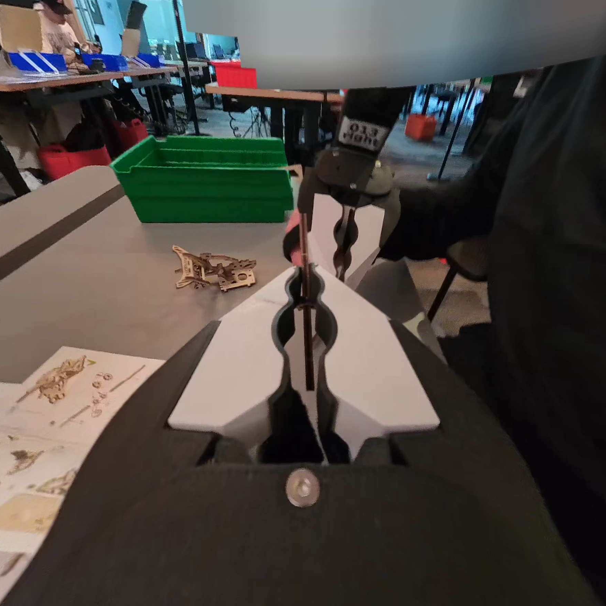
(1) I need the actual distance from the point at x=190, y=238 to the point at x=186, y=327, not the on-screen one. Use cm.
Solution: 21.0
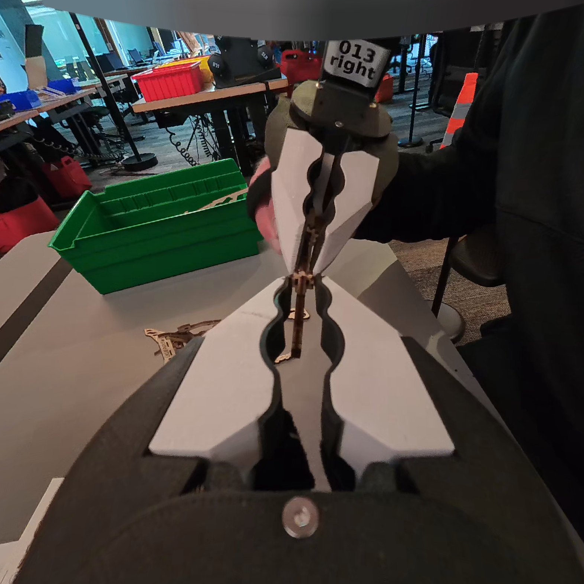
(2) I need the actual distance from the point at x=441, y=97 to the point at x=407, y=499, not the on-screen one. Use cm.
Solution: 294.2
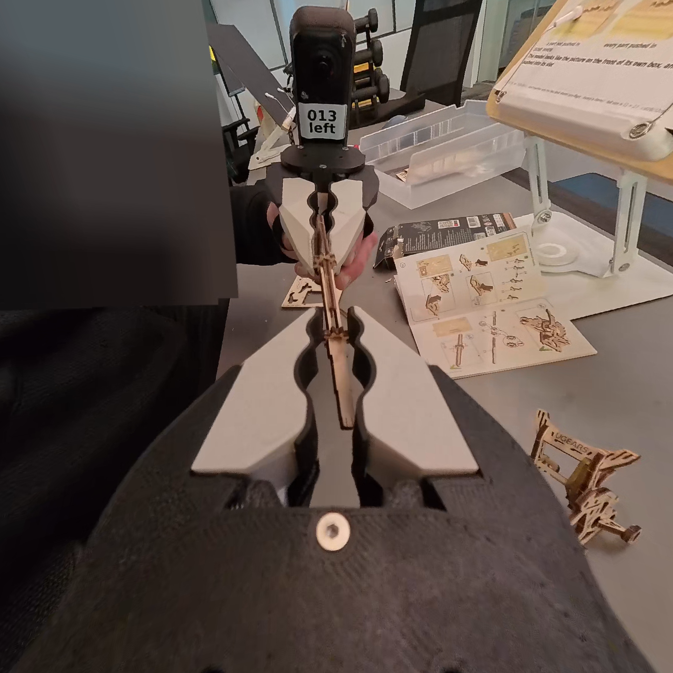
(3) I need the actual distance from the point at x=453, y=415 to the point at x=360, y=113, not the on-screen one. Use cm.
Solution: 135.9
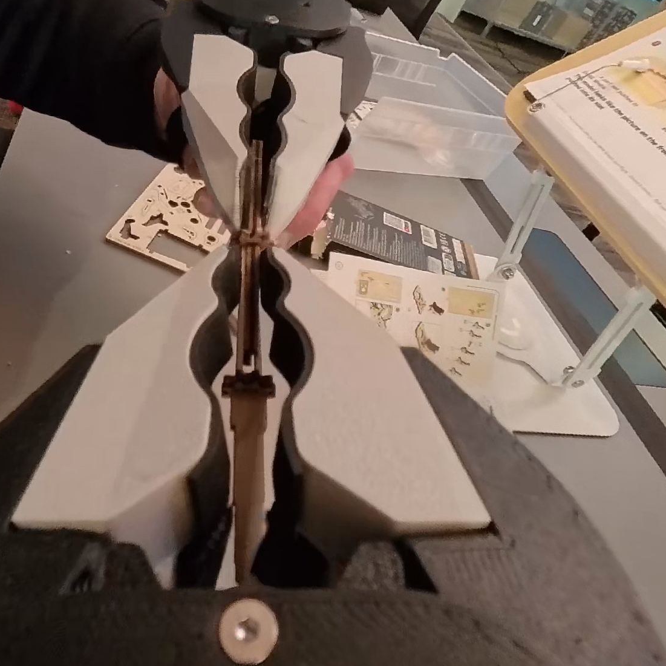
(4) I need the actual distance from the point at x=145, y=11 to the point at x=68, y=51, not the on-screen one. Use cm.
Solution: 5.4
